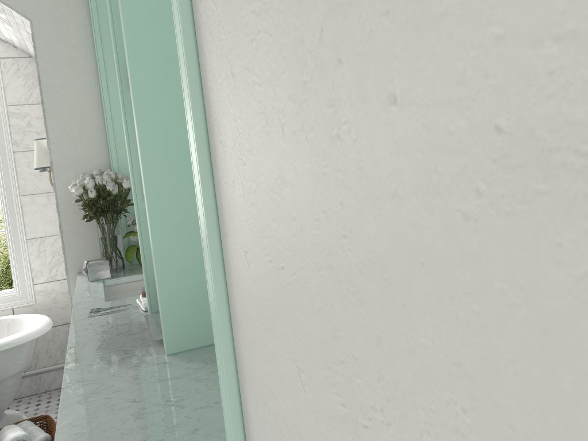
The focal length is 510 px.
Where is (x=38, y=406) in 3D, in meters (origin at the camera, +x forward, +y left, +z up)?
(4.04, 2.03, -1.65)

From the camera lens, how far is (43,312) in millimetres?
4302

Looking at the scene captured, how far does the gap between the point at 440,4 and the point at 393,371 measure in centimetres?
23

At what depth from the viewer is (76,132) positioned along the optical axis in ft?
10.7

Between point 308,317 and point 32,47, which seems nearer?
point 308,317

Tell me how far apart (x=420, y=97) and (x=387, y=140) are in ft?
0.13

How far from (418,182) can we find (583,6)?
0.41ft

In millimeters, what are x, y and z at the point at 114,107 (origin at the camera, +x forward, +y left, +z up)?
(3296, 1162, 596)

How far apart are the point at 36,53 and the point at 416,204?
3.46 metres

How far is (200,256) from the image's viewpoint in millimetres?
1569

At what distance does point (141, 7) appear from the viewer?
4.89 ft

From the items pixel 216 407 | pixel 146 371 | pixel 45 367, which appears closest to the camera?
pixel 216 407

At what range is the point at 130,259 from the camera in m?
3.28

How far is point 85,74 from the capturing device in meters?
3.28

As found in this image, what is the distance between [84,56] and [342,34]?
3.34 m

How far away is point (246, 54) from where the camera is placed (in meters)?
0.54

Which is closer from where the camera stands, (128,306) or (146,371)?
(146,371)

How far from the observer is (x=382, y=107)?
31 centimetres

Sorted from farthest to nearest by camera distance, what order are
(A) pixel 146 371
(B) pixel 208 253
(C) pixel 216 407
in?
(A) pixel 146 371 > (C) pixel 216 407 > (B) pixel 208 253

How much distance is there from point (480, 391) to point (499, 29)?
18 centimetres

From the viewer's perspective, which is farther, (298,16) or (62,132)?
(62,132)

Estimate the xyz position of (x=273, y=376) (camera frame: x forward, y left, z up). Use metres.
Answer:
(0.60, 0.02, -0.21)

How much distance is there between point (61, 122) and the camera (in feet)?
10.6
